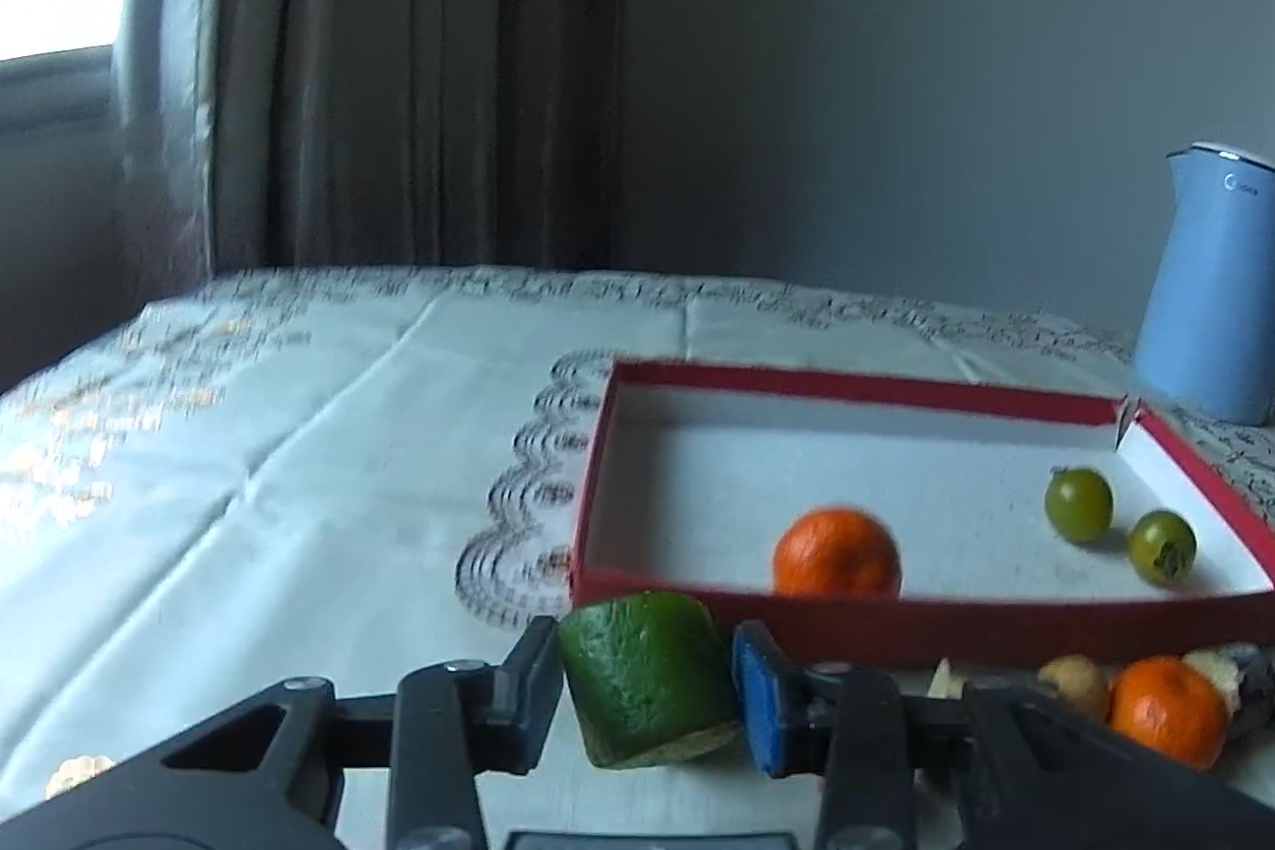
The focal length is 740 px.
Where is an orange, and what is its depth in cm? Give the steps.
Pixel: (833, 549)
Opposite edges: (774, 552), (897, 549)
Span in pixels = sqrt((897 - 774)^2 + (552 - 549)^2) = 123 px
Physical span: about 4.1 cm
Distance = focal length * physical span / span in pixels = 740 * 4.1 / 123 = 24.7 cm
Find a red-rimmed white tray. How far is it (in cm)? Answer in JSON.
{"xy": [708, 460], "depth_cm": 35.4}
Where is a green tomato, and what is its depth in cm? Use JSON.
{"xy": [1079, 504], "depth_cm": 29.7}
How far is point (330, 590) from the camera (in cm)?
24.9
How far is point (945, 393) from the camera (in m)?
0.386
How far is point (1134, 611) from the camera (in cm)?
21.5
